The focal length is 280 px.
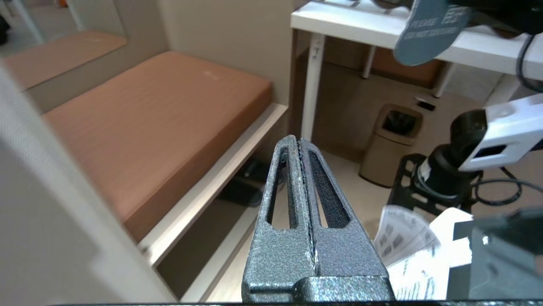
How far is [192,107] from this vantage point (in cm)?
73.2

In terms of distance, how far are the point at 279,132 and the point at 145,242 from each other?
591mm

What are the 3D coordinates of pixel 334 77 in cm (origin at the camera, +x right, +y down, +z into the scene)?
(40.5, -50.6, 176.8)

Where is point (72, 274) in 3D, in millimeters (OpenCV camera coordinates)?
(-194, 114, 265)

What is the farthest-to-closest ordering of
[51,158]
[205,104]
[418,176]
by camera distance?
[205,104], [418,176], [51,158]

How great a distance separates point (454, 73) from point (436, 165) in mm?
1677

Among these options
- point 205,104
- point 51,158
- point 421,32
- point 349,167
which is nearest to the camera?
point 51,158

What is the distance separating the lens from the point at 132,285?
1.151 ft

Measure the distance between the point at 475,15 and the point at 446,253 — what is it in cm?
23.3

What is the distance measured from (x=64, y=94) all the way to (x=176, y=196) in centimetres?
44.5

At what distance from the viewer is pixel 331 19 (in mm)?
675

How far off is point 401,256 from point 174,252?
766 mm

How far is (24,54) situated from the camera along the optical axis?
0.675 m

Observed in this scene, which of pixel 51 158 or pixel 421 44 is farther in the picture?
pixel 421 44

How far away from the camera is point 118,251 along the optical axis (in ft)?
1.021

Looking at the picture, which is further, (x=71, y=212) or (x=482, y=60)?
(x=482, y=60)

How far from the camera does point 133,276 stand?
0.347 metres

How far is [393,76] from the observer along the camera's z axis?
181.2 centimetres

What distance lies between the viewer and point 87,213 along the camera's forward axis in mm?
260

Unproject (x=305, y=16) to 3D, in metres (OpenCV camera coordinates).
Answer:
(0.084, -0.348, 0.683)

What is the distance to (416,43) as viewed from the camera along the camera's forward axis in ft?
0.898

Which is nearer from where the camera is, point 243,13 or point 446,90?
point 243,13

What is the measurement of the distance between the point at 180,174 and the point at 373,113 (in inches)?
49.21
